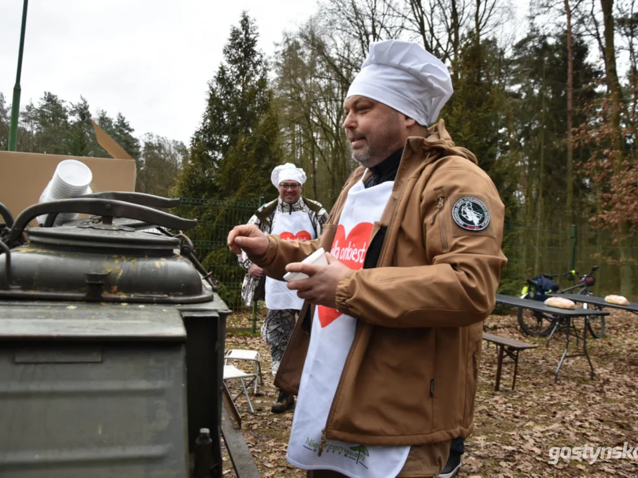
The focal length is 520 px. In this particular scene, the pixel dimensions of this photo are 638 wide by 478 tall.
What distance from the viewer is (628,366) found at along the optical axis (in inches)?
288

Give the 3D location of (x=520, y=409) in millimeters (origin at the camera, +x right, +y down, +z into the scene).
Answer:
(2065, 1744, 5341)

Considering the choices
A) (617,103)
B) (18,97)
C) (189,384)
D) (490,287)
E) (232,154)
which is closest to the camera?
(490,287)

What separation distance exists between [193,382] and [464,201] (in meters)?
0.99

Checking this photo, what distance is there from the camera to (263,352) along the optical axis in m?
7.34

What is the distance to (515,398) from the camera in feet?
18.8

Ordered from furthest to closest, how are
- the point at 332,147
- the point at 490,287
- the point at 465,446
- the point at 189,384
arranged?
the point at 332,147, the point at 465,446, the point at 189,384, the point at 490,287

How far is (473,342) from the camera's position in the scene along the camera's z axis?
61.4 inches

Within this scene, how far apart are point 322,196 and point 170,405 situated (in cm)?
2206

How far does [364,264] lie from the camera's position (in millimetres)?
1540

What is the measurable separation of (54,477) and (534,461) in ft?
12.9

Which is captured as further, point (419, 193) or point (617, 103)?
point (617, 103)

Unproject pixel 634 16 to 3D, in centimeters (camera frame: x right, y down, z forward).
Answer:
(925, -654, 1527)

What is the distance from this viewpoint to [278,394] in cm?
532

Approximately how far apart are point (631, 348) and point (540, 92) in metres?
13.3

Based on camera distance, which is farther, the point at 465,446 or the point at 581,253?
the point at 581,253

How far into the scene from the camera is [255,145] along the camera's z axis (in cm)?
1162

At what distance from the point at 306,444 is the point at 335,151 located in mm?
20574

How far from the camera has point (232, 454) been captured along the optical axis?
204 centimetres

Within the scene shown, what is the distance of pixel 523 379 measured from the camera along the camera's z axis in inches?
256

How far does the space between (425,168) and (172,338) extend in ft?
2.78

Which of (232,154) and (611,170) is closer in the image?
(232,154)

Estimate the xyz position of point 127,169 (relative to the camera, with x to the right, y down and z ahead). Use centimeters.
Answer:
(-205, -75, 566)
